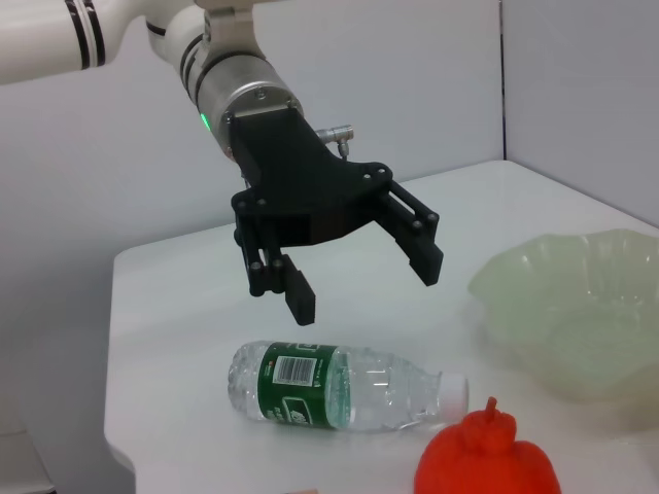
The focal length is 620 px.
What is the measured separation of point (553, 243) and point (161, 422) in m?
0.383

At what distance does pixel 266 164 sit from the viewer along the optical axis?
0.355m

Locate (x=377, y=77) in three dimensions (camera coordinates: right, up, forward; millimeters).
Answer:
(57, 239, 875)

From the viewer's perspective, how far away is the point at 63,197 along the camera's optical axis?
2.706ft

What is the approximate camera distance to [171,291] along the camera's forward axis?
72.4 cm

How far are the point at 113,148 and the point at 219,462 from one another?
0.502m

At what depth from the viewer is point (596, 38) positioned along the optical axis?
71.2cm

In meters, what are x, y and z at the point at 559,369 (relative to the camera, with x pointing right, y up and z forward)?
(0.161, -0.088, 0.454)

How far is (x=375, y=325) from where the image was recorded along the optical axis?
0.599m

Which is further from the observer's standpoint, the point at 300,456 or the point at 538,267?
the point at 538,267

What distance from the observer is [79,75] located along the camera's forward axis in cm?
77.4

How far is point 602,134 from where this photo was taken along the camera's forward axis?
74.5 cm

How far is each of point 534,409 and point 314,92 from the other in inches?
21.54

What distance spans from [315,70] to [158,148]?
23.6 cm

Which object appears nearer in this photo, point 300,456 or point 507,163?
point 300,456

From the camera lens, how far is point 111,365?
0.603 metres

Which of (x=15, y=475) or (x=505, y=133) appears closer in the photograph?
(x=505, y=133)

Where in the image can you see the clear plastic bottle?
[346,387]
